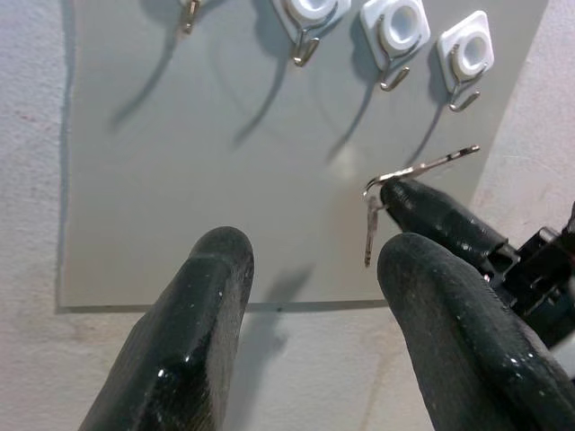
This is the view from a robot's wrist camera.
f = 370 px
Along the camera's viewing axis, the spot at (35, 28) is 16.3 centimetres out.
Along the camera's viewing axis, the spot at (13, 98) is 16.9 centimetres out.
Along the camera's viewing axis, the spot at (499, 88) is 27.2 centimetres out.
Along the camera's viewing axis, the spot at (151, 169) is 20.0 centimetres out.
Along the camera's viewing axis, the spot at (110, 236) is 20.5 centimetres out.
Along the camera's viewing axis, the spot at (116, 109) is 18.4 centimetres out.
